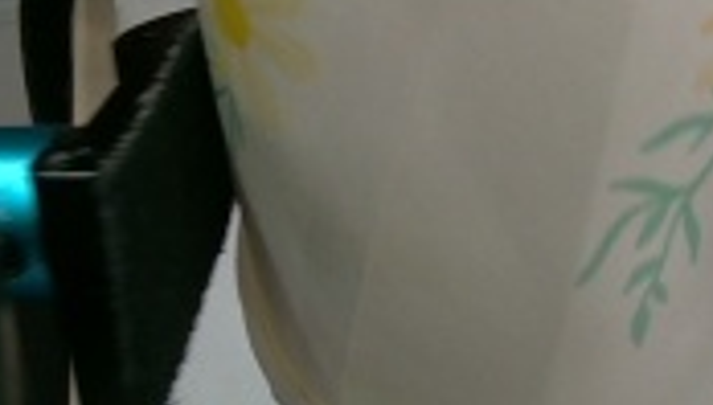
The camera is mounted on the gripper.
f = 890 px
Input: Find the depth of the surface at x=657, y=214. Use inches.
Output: 3.0in
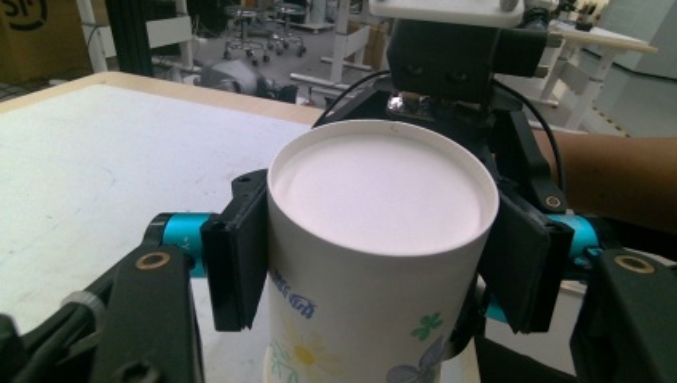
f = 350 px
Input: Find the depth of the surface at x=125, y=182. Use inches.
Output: 12.4in
